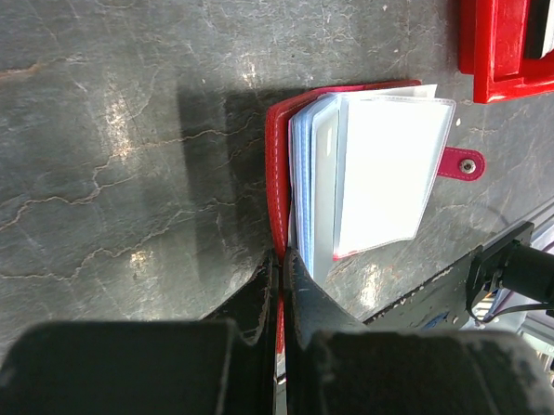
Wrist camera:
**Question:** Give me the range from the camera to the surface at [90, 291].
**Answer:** 13.7 cm.

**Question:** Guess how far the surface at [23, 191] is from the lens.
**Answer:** 11.4 cm.

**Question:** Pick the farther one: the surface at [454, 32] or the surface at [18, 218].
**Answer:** The surface at [454, 32].

